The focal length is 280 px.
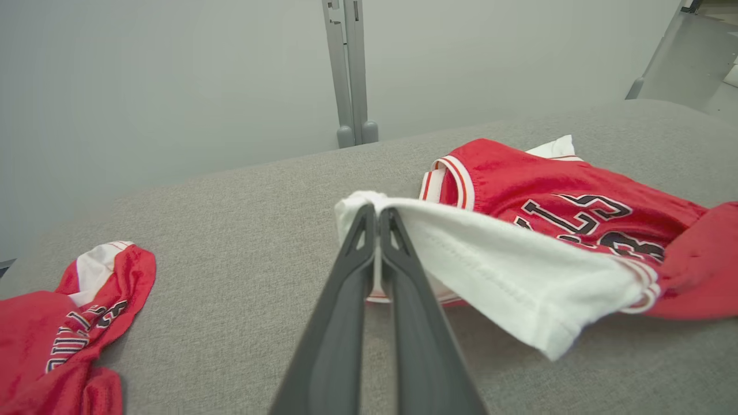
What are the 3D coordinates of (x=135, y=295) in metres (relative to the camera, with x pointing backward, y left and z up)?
(-0.242, 0.207, -0.087)

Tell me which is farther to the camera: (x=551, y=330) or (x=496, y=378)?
(x=496, y=378)

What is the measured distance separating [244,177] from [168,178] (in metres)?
0.430

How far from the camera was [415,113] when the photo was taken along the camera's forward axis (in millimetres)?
744

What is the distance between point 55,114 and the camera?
51.1 cm

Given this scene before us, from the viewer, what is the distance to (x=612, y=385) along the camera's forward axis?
0.584 feet

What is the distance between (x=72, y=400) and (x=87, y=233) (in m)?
0.226

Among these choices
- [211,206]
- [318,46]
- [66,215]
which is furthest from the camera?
[66,215]

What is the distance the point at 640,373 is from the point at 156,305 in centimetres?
37.6

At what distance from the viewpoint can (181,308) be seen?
0.762 ft

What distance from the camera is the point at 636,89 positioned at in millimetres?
895

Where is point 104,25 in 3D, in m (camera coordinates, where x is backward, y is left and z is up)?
(-0.452, 0.450, 0.295)

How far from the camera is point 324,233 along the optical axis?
0.280m

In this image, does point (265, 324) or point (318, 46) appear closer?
point (265, 324)

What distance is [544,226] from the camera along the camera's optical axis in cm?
25.7

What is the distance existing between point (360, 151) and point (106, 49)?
19.65 inches

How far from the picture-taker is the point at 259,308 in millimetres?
227
